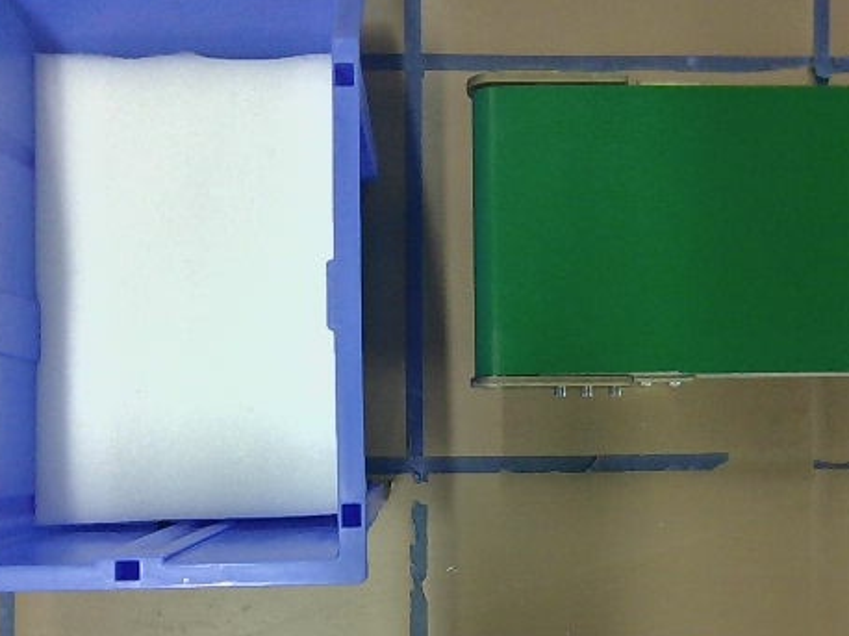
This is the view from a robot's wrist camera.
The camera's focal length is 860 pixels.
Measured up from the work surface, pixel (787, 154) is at 7 cm.
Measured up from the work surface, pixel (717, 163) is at 7 cm.
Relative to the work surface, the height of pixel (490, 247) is 7 cm.
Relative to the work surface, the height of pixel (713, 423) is 0 cm.
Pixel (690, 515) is 0 cm above the work surface.
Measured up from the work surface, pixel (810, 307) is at 7 cm.
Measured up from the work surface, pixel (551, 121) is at 7 cm.
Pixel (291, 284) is 3 cm above the work surface.
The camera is 50 cm above the work surface.
